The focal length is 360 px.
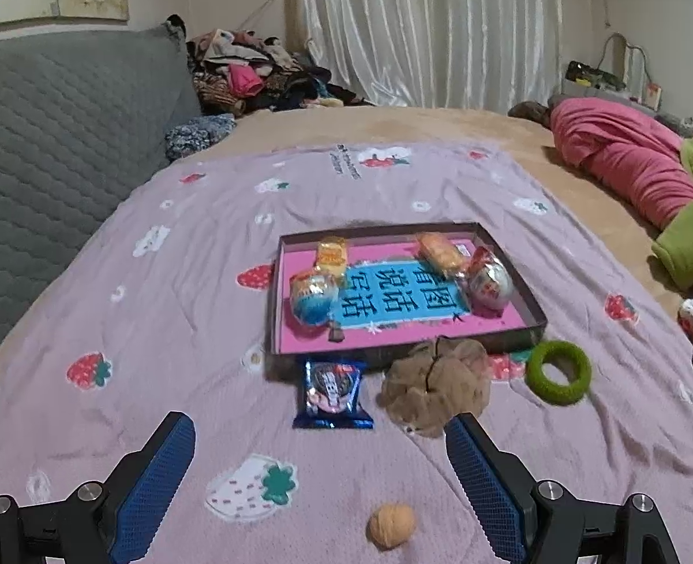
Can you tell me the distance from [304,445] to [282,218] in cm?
41.2

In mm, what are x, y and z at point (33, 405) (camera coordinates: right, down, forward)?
(-364, 133, 275)

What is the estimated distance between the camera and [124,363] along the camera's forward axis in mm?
345

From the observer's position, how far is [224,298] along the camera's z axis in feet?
1.463

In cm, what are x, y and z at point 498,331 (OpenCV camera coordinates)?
(16.0, 4.9, 34.8)

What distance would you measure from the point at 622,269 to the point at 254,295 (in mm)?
600

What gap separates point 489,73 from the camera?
2.366 meters

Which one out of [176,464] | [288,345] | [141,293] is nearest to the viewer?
[176,464]

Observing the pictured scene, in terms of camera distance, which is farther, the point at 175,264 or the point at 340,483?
the point at 175,264

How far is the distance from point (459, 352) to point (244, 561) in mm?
258

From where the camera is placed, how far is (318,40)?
2116mm

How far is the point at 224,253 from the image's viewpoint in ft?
1.732

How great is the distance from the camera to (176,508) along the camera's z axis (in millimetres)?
221

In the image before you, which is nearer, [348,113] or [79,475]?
[79,475]

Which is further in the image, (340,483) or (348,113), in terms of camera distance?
(348,113)

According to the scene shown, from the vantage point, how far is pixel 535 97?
2.510m

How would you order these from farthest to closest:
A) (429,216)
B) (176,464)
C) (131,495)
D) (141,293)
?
1. (429,216)
2. (141,293)
3. (176,464)
4. (131,495)

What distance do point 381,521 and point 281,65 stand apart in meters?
2.094

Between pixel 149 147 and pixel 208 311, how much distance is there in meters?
0.900

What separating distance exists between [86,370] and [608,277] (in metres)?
0.746

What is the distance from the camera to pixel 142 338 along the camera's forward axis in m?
0.382

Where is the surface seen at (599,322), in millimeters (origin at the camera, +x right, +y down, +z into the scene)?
(330, 42, 376)

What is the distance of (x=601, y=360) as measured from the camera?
32.9 centimetres
